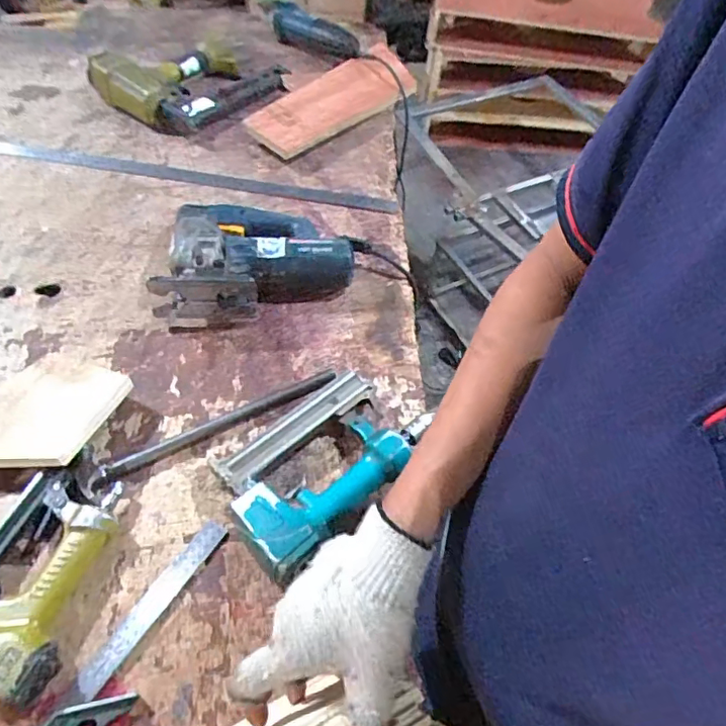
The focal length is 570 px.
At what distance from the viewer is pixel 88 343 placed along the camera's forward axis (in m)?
0.725

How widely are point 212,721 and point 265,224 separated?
59.9cm

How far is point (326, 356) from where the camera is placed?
739 millimetres

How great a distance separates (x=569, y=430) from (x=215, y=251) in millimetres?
558

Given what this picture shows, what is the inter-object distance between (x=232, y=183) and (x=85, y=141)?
0.271 metres

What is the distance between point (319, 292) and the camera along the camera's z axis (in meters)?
0.796

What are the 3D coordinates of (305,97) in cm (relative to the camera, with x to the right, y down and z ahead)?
(-10.1, -46.9, 99.9)

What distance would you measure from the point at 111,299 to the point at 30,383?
0.162 m

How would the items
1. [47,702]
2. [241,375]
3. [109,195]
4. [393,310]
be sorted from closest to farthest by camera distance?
1. [47,702]
2. [241,375]
3. [393,310]
4. [109,195]

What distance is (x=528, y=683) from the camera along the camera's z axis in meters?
0.328

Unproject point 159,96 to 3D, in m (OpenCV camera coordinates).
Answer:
(-0.349, -0.456, 0.968)

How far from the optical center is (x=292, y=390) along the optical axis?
0.695 metres

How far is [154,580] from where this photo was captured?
1.857 ft

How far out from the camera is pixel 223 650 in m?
0.536

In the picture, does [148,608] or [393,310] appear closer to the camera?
[148,608]

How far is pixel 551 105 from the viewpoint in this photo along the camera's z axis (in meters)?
1.997

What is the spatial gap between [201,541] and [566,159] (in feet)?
6.383

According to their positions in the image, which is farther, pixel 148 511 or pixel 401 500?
pixel 148 511

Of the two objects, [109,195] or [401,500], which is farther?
[109,195]

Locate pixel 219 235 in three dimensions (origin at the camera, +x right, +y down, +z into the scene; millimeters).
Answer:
(-190, -170, 750)

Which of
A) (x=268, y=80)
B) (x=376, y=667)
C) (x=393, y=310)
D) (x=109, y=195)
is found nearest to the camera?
(x=376, y=667)

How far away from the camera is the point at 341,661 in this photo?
1.175ft

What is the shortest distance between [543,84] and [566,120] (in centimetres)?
26.1
